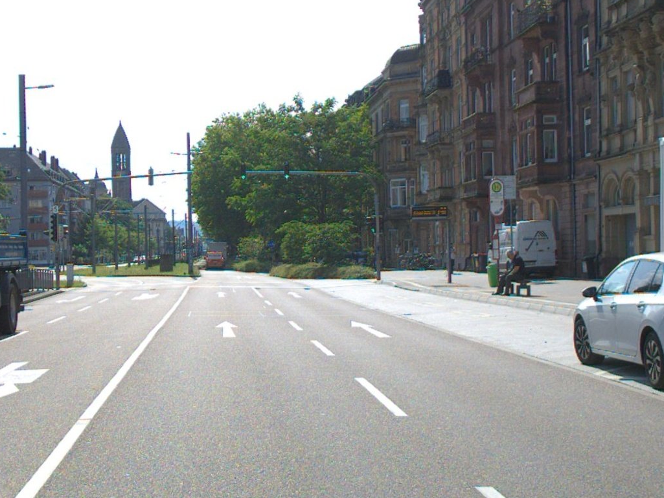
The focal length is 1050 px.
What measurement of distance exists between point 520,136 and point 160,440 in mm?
45591

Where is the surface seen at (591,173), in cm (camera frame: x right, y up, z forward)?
(1115, 309, 4643)

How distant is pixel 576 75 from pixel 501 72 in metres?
12.4

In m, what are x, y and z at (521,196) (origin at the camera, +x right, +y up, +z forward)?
(9.39, 2.50, 53.21)

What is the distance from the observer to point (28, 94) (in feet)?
146

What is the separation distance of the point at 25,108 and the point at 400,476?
40082 mm

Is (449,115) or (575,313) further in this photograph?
(449,115)

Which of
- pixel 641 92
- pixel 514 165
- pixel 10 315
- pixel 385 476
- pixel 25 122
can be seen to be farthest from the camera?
pixel 514 165

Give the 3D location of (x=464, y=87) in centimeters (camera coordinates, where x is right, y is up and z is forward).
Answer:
(798, 932, 6417)

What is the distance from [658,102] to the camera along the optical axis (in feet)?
128

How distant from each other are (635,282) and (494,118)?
48430mm

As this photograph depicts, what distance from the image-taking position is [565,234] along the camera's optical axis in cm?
4948

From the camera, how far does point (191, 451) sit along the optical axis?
26.9 ft

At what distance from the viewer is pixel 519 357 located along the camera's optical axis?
626 inches

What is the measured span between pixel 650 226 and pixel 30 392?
12.4m

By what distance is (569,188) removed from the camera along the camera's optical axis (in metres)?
49.0

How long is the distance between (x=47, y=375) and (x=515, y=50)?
43.1 m

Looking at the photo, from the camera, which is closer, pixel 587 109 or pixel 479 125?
pixel 587 109

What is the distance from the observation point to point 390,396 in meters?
11.5

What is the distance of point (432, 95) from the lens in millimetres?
72792

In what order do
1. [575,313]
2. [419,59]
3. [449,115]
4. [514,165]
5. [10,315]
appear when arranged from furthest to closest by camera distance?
1. [419,59]
2. [449,115]
3. [514,165]
4. [10,315]
5. [575,313]

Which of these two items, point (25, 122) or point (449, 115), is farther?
point (449, 115)

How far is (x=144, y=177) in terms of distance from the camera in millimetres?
54583
